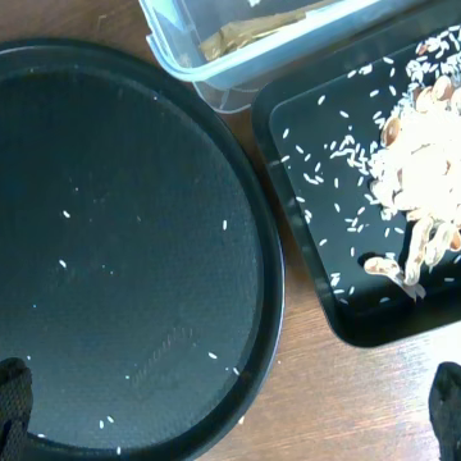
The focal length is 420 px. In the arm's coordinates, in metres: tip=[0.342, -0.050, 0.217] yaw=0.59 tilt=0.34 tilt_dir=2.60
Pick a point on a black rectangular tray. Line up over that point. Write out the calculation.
Black rectangular tray: pixel (380, 315)
Going straight down, the gripper lands at: (272, 242)
Gap right in the image ≈ 0.079 m
Gap up in the image ≈ -0.052 m
Image right, in the arm's axes = (cos(yaw), sin(yaw)) = (cos(0.59), sin(0.59)) = (0.831, 0.556)
Image up, in the arm's axes = (-sin(yaw), cos(yaw)) = (-0.556, 0.831)
Move = gap right · image right + gap up · image up = 0.079 · (0.831, 0.556) + (-0.052) · (-0.556, 0.831) = (0.095, 0.001) m
New position = tip + move = (0.342, -0.050) + (0.095, 0.001) = (0.437, -0.049) m
Length of the move = √(0.095² + 0.001²) = 0.095 m
Lined up to begin with (within 0.02 m)? 0.095 ≥ 0.02, so no
